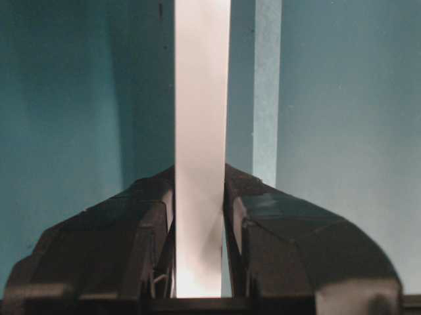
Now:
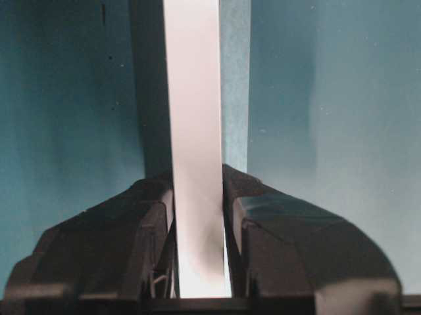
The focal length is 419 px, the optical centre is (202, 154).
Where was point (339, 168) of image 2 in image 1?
[358, 130]
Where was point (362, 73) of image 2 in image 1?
[380, 50]
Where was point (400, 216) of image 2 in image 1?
[408, 171]
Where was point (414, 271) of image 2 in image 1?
[418, 218]
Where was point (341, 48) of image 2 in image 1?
[363, 29]
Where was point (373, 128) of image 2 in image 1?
[388, 96]
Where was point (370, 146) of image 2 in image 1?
[385, 111]
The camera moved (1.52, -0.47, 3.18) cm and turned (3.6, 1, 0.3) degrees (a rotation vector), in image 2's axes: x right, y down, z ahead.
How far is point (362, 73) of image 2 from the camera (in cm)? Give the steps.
Same point in image 1: (380, 50)
Lens distortion: small
Without the rotation = (380, 50) rotated by (-3.6, -1, -0.3) degrees = (369, 77)
Parallax in x = 369 - 362 = 7 px, too small to triangulate
Depth: about 14.7 cm
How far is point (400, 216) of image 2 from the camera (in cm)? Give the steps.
Same point in image 1: (408, 171)
Lens distortion: small
Without the rotation = (408, 171) rotated by (-3.6, -1, -0.3) degrees = (400, 196)
Parallax in y = 196 - 216 = -20 px
Pixels from centre = 196 - 154 = 42 px
Depth = (focal length * move down - pixels from centre * move ahead) / parallax = (419 * (-0.47) - 42 * 3.18) / (-20) = (-196.93 - 133.56) / (-20) = -330.49 / (-20) = 16.5 cm
